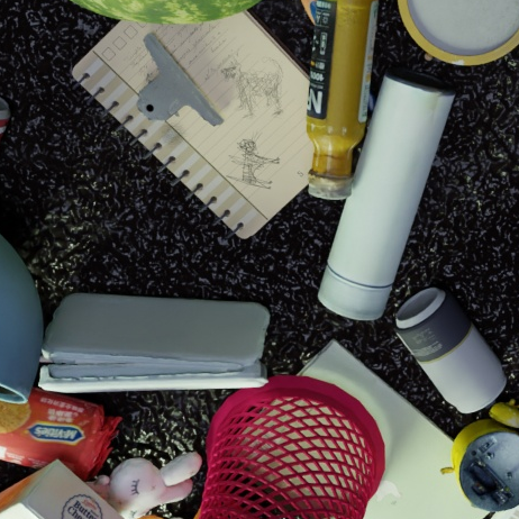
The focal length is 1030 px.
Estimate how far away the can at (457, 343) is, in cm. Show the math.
Edges: (411, 296), (490, 404)
True span across the line of sight ~ 12.9 cm
Span in the image = sqrt((490 - 411)**2 + (404 - 296)**2) = 134 px
Distance from the camera = focal length * true span / span in the image = 1030 * 12.9 / 134 = 99.2 cm
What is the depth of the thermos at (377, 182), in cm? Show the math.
Edges: (418, 78), (345, 318)
True span across the line of sight ~ 22.9 cm
Span in the image = sqrt((418 - 345)**2 + (318 - 78)**2) = 251 px
Distance from the camera = focal length * true span / span in the image = 1030 * 22.9 / 251 = 94.0 cm
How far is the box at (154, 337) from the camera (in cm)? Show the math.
Edges: (43, 343), (265, 343)
True span across the line of sight ~ 21.0 cm
Span in the image = 265 - 43 = 222 px
Distance from the camera = focal length * true span / span in the image = 1030 * 21.0 / 222 = 97.4 cm
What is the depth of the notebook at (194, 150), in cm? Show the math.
Edges: (121, 21), (296, 196)
True span across the line of sight ~ 22.5 cm
Span in the image = sqrt((296 - 121)**2 + (196 - 21)**2) = 247 px
Distance from the camera = focal length * true span / span in the image = 1030 * 22.5 / 247 = 93.8 cm
